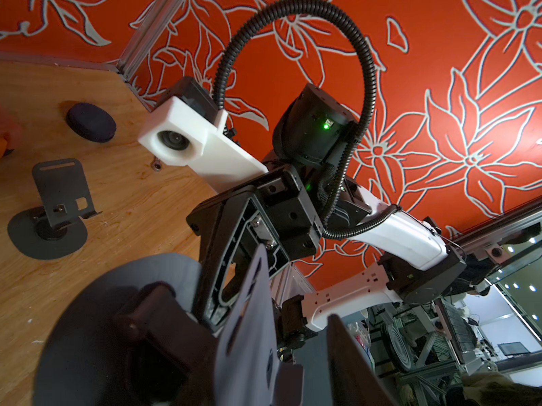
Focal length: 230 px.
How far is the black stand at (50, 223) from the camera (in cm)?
30.6
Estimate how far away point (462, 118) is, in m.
0.588
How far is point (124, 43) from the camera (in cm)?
63.3
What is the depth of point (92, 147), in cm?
46.8
